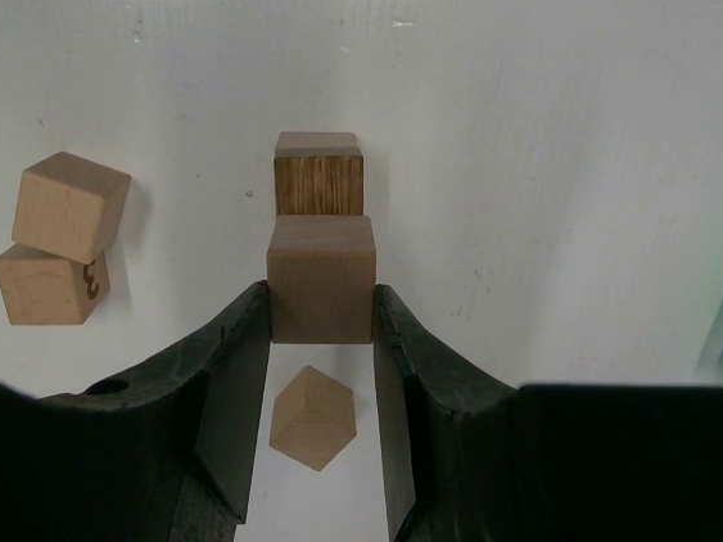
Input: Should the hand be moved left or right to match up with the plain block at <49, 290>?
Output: left
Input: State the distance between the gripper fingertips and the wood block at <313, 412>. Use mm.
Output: 102 mm
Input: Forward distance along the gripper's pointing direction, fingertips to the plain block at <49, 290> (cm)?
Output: 2.6 cm
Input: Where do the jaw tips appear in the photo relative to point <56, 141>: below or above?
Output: below
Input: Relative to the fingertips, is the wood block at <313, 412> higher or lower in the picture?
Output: lower
